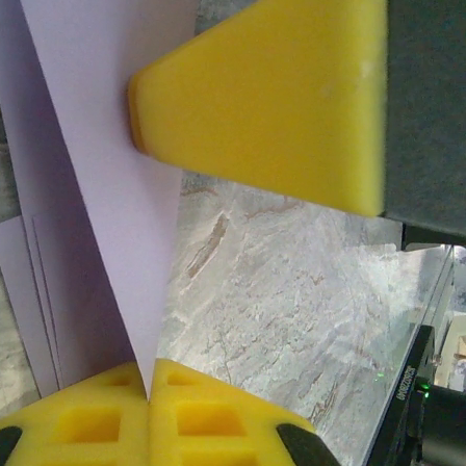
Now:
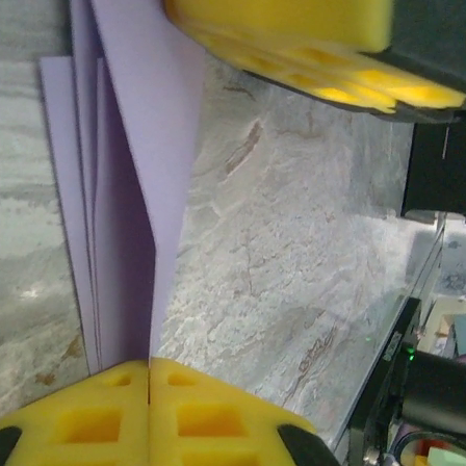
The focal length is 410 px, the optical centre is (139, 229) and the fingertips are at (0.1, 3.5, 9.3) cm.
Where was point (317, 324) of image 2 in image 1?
[314, 389]
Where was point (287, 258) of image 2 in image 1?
[271, 336]
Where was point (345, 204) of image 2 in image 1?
[335, 259]
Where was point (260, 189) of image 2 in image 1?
[232, 280]
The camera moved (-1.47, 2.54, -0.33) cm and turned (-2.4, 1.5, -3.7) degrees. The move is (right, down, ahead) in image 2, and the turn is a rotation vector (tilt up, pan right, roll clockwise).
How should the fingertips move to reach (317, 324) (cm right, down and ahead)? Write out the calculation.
Match in image 1: (314, 389)
Lens distortion: small
Without the rotation = (314, 389) rotated by (2.4, -1.5, 3.7) degrees = (289, 378)
Shift in y = 378 - 324 = 54 px
Pixels from centre = 378 - 229 = 149 px
Depth = (focal length × move down - pixels from centre × move ahead) / shift = (410 × 2.54 - 149 × (-0.33)) / 54 = (1041.4 - (-49.17)) / 54 = 1090.57 / 54 = 20.2 cm
Right of the camera = (x - centre x) × depth / focal length = (317 - 139) × 20.2 / 410 = 8.8 cm
Down from the camera = (y - centre y) × depth / focal length = (324 - 229) × 20.2 / 410 = 4.7 cm
Offset = (right, down, depth) - fingertips = (8.8, 4.7, 20.2) - (0.1, 3.5, 9.3) = (8.7, 1.2, 10.9) cm
Would the fingertips close on that exact spot? no
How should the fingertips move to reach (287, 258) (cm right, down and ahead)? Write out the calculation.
Match in image 1: (271, 336)
Lens distortion: small
Without the rotation = (271, 336) rotated by (2.4, -1.5, 3.7) degrees = (251, 325)
Shift in y = 325 - 258 = 67 px
Pixels from centre = 325 - 229 = 96 px
Depth = (focal length × move down - pixels from centre × move ahead) / shift = (410 × 2.54 - 96 × (-0.33)) / 67 = (1041.4 - (-31.68)) / 67 = 1073.08 / 67 = 16.0 cm
Right of the camera = (x - centre x) × depth / focal length = (287 - 139) × 16.0 / 410 = 5.8 cm
Down from the camera = (y - centre y) × depth / focal length = (258 - 229) × 16.0 / 410 = 1.1 cm
Offset = (right, down, depth) - fingertips = (5.8, 1.1, 16.0) - (0.1, 3.5, 9.3) = (5.7, -2.4, 6.7) cm
Would the fingertips close on that exact spot? no
